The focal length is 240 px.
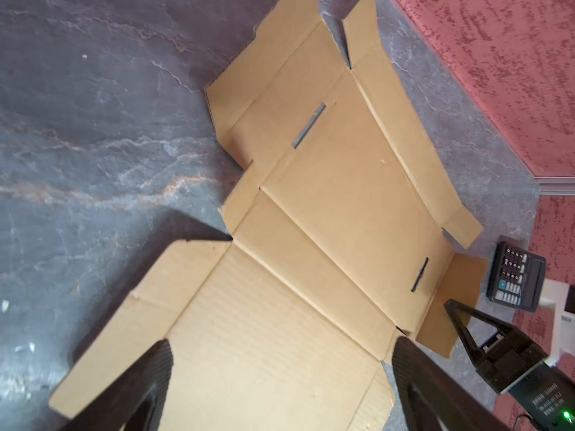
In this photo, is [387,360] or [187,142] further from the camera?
[387,360]

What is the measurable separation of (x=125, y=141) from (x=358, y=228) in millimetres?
244

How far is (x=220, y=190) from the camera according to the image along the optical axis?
203mm

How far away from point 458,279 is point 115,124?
482 mm

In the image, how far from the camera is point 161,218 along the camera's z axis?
0.181 meters

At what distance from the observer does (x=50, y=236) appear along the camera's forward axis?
0.489 feet

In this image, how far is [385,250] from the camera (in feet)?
1.066

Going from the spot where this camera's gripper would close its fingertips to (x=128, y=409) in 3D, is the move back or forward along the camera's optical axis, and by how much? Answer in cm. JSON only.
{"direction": "back", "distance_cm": 2.7}

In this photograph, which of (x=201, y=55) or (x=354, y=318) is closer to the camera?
(x=201, y=55)

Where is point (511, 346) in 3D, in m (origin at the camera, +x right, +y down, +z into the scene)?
(0.262, 0.143, 0.291)

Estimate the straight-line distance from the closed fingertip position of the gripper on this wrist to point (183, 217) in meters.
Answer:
0.133

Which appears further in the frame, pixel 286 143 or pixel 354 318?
pixel 354 318

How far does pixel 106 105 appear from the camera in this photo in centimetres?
15.8

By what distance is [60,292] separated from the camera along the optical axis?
0.154 meters

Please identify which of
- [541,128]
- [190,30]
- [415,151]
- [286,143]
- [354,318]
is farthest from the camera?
[541,128]

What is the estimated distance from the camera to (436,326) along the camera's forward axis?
1.228 feet

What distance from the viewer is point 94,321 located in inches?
6.50

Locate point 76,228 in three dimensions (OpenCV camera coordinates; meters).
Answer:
(-0.139, 0.008, 0.155)

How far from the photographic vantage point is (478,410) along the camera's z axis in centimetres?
6.3

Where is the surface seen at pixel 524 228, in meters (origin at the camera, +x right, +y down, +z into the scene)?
(0.564, 0.028, 0.590)

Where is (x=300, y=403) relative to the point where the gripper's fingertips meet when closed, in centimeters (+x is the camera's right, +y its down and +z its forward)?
(1.7, 14.4, 17.5)

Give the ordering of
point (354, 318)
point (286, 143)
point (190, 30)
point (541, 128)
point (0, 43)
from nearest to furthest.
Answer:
point (0, 43) < point (190, 30) < point (286, 143) < point (354, 318) < point (541, 128)

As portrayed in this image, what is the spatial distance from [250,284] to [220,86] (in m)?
0.163

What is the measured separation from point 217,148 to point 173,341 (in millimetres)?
150

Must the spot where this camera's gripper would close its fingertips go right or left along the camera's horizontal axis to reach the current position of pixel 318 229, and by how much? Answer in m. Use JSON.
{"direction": "right", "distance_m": 0.036}

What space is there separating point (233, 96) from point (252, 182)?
0.069 metres

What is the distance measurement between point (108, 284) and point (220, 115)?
14.4 centimetres
